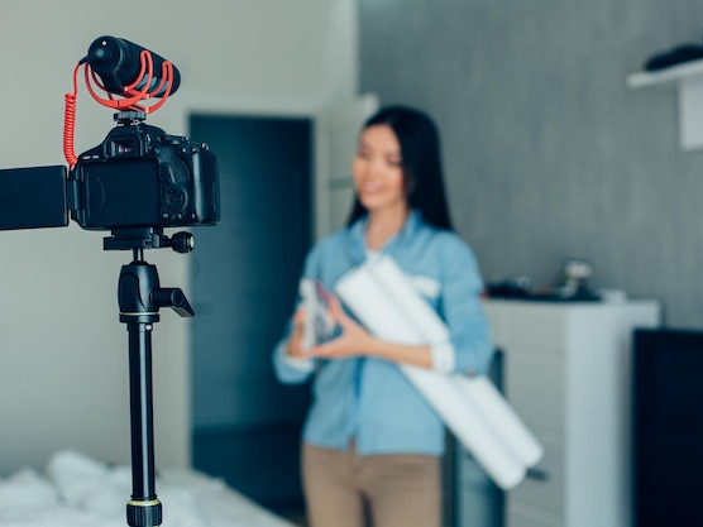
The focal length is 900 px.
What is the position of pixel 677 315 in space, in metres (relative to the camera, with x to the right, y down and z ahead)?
(0.90, 0.14, 2.47)

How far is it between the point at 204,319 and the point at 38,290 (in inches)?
89.9

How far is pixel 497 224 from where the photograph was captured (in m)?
3.22

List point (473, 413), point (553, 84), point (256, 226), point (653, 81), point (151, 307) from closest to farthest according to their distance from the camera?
point (151, 307), point (473, 413), point (653, 81), point (553, 84), point (256, 226)

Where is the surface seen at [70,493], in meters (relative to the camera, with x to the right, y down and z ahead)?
(-0.52, 0.43, 1.66)

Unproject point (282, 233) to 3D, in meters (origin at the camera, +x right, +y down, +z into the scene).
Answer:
(-0.43, -0.19, 5.54)

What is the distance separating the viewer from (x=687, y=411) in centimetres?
221

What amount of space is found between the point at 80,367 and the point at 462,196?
1.53 m

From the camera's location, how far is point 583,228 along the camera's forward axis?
2807 millimetres

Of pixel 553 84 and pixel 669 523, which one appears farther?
pixel 553 84

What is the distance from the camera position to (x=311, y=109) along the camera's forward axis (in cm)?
418

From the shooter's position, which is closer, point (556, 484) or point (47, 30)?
point (47, 30)

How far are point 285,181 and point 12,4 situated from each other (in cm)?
282

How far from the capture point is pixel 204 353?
5.43 metres

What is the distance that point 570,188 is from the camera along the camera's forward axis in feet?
9.37

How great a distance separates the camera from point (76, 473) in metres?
1.77

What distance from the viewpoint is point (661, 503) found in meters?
2.27

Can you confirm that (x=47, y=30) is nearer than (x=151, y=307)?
No

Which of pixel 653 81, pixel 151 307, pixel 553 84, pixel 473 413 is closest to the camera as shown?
pixel 151 307

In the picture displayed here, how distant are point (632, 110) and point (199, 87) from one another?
1.94 metres

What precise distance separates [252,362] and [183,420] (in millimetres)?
1753

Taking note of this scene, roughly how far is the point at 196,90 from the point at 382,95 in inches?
32.5

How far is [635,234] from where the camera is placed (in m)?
2.61
